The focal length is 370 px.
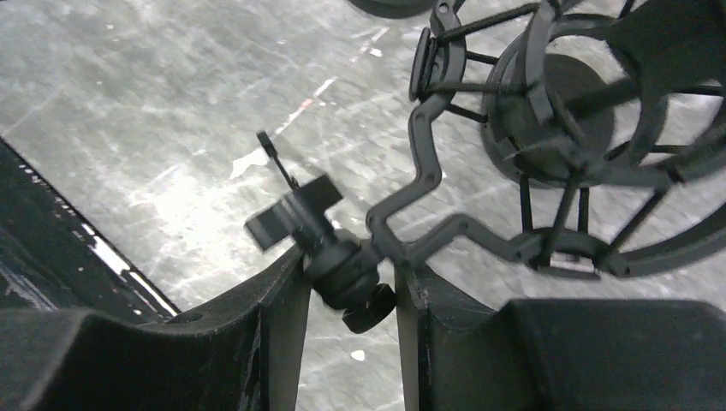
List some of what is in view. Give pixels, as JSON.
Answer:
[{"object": "black ring-shaped shock mount", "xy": [591, 128]}]

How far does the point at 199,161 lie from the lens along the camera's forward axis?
0.954ft

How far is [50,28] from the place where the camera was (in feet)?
0.934

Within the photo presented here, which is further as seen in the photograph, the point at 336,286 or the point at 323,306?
the point at 323,306

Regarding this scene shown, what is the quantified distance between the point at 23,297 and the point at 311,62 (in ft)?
0.925

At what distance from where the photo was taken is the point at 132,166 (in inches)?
11.34

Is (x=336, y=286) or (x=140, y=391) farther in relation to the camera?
(x=336, y=286)

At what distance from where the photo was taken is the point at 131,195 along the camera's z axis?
0.288 m

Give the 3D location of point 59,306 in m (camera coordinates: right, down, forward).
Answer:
(-0.237, 0.079, 0.281)

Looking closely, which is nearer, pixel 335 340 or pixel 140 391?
pixel 140 391

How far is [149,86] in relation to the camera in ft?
0.948

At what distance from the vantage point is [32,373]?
3.0 centimetres

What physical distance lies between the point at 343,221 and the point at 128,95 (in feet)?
0.639

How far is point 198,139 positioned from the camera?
291mm

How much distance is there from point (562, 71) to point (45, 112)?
40.5cm

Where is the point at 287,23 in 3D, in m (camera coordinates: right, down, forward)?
(-0.066, -0.144, 0.295)

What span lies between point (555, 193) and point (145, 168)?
33.1cm

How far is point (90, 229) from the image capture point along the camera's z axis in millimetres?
285
